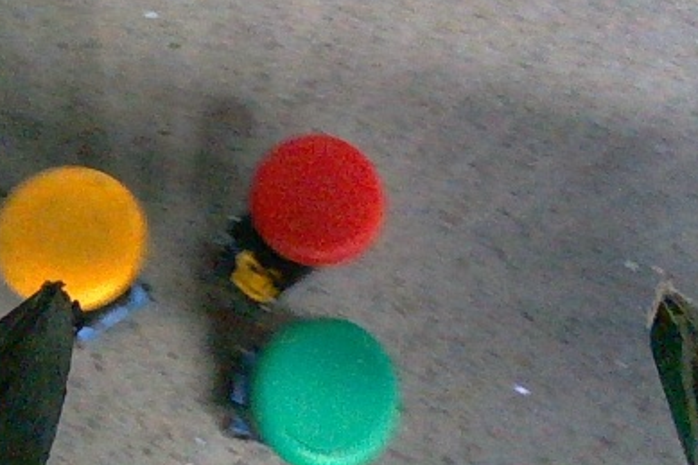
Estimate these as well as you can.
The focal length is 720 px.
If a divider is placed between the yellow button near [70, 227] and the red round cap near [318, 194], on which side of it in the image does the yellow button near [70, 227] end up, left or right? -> Left
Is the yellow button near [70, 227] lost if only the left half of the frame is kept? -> No
